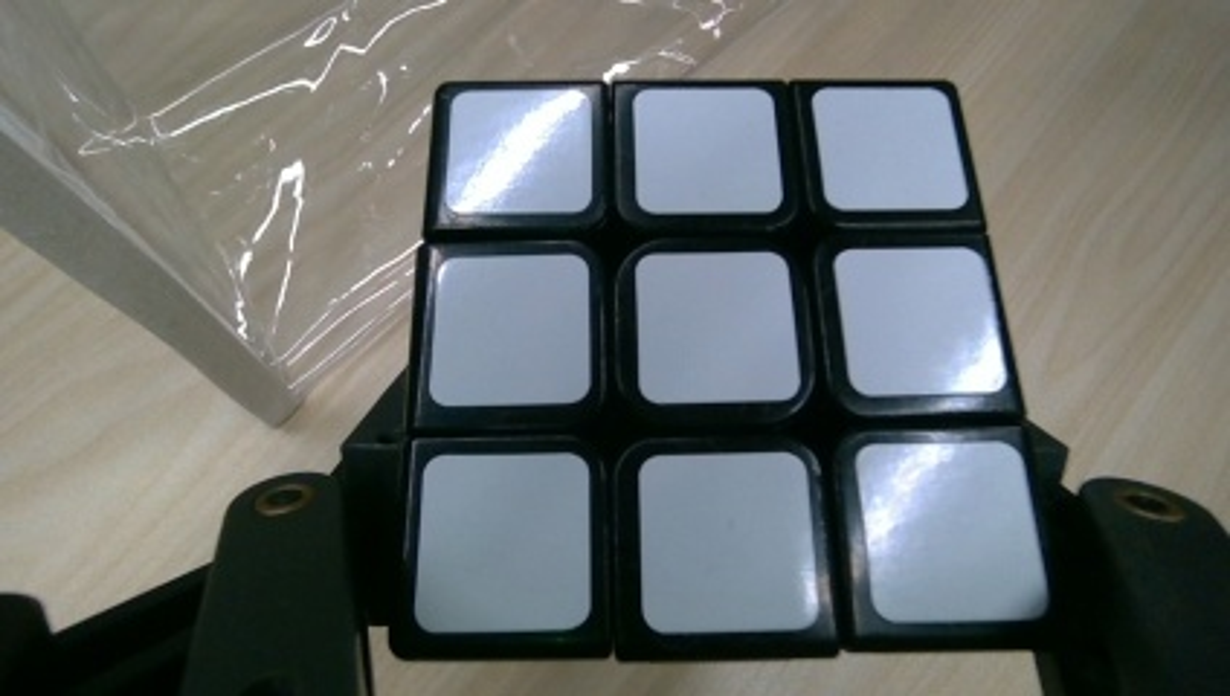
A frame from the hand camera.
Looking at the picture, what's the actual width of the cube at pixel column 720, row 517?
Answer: 19 millimetres
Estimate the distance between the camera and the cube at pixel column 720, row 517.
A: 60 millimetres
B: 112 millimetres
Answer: A
